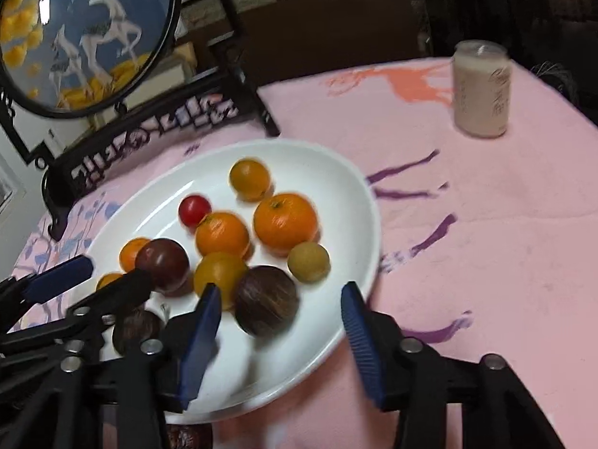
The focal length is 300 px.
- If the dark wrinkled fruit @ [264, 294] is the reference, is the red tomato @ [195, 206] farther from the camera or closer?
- farther
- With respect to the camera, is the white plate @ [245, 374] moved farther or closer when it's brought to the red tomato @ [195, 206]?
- farther
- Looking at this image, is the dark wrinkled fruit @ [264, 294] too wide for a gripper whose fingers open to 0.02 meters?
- yes
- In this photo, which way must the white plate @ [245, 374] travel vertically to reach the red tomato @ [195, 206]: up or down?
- up
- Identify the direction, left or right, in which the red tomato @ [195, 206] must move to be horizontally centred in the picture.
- right
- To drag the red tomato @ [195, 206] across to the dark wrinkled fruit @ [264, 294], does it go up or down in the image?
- down
